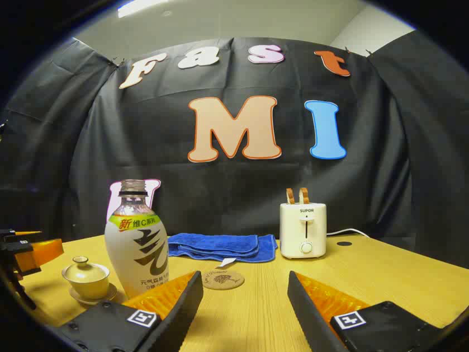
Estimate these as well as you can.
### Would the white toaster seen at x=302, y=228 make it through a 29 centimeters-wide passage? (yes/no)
Yes

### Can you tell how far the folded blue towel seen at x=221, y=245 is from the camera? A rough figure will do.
58 centimeters

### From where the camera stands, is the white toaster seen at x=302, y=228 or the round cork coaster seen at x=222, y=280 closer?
The round cork coaster

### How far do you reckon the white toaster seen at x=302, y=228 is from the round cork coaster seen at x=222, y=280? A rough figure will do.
25 centimeters

